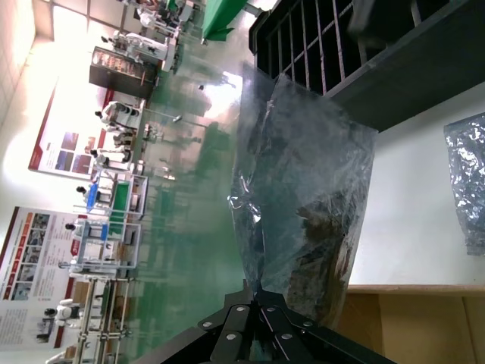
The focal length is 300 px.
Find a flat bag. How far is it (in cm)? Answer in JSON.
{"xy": [466, 183], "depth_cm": 35.5}
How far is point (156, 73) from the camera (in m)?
7.050
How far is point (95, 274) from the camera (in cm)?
594.1
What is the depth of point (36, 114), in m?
6.822
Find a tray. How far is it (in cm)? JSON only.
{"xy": [364, 53], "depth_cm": 42.8}
